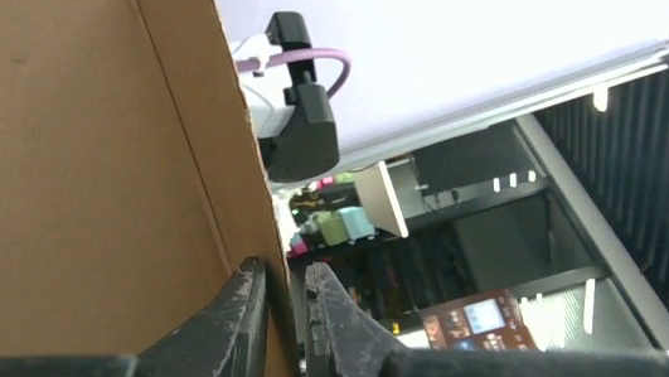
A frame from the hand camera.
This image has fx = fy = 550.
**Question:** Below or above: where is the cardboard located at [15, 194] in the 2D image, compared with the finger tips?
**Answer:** Above.

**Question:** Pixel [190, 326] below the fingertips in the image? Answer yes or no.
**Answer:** Yes.

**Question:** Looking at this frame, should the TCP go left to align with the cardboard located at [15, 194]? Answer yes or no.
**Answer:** Yes.

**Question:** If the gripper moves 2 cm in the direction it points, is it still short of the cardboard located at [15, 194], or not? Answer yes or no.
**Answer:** Yes.

